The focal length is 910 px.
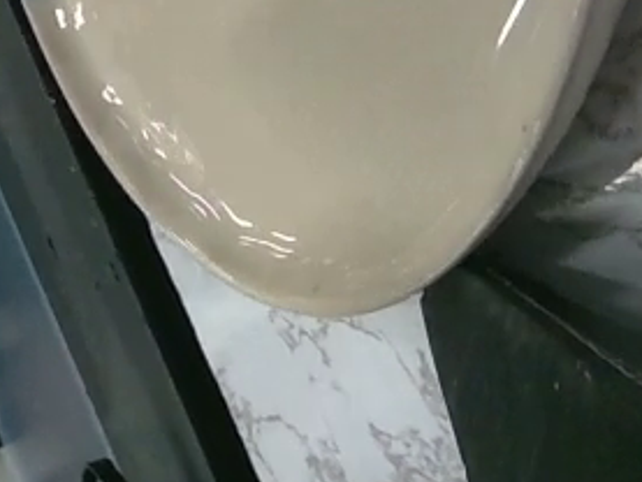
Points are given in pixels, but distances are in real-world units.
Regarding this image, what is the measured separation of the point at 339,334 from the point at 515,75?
96 mm

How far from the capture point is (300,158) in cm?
16.4

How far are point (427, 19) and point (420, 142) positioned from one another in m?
0.02

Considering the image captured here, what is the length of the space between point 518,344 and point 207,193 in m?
0.09

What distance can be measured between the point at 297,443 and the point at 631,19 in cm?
16.0

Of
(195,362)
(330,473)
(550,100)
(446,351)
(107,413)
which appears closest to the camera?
(550,100)

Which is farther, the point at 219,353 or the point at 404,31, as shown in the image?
the point at 219,353

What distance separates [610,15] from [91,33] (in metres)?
0.16

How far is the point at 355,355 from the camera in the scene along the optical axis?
19.6cm

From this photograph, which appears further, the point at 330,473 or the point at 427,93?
the point at 330,473

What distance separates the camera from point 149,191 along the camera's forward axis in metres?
0.20

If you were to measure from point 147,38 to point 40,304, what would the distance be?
24.8 cm

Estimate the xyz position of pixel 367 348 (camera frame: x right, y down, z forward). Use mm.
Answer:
(9, 22, 191)

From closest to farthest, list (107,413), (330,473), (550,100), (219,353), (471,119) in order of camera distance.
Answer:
(550,100)
(471,119)
(330,473)
(219,353)
(107,413)

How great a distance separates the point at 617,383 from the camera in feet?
0.31

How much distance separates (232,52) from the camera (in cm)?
17.2

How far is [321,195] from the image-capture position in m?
0.16

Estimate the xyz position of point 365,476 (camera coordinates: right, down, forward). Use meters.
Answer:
(0.009, 0.053, 0.216)

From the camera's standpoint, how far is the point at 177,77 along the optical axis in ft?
0.64

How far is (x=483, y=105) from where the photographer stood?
12.0 centimetres

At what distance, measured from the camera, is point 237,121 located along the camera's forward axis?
179mm

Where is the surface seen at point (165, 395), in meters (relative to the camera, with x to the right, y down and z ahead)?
(-0.054, 0.053, 0.315)

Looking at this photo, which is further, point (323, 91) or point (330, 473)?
point (330, 473)
